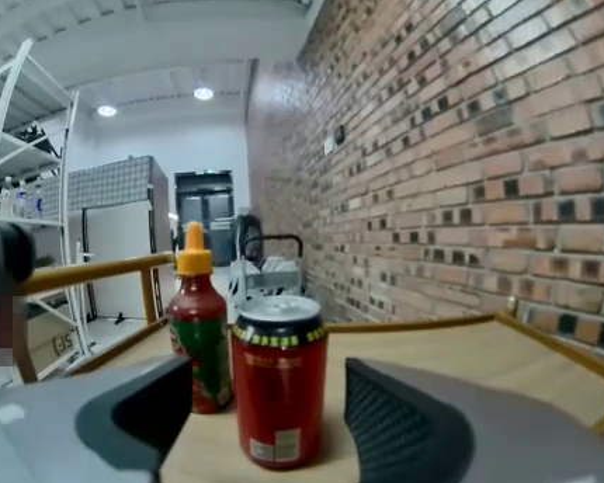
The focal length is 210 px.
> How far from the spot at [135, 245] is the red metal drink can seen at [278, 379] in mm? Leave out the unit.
2339
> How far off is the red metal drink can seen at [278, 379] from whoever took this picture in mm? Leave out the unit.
102
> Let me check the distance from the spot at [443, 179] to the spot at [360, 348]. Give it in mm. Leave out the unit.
613
